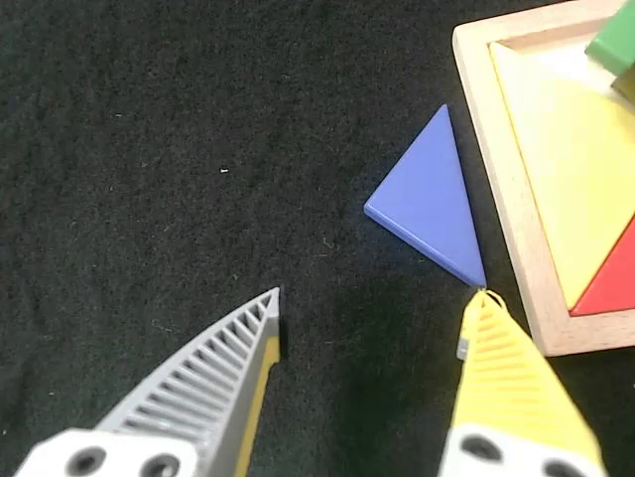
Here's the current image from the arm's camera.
the spot at (x=506, y=168) depth (from camera): 0.148m
range to the blue triangle at (x=429, y=199): 0.151m
the spot at (x=364, y=387) distance to camera: 0.142m
viewer distance to the spot at (x=105, y=261): 0.168m
